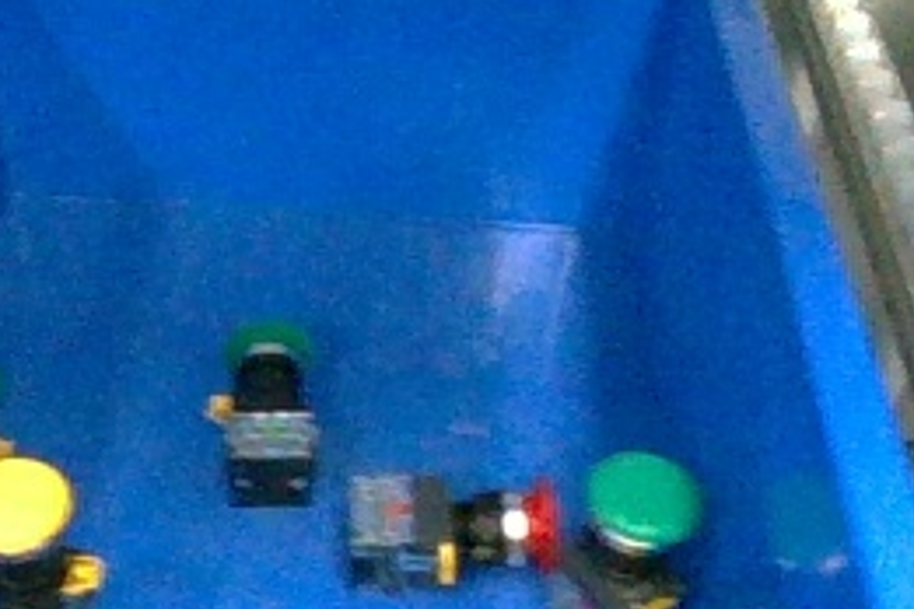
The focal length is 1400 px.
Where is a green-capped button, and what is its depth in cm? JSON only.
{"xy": [646, 502], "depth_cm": 47.7}
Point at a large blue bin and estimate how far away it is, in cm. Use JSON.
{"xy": [99, 222], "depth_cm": 72.1}
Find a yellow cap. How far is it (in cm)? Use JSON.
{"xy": [15, 502], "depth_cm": 49.3}
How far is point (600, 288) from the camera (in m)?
0.67
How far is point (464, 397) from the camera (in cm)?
63.0
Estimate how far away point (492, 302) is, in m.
0.68
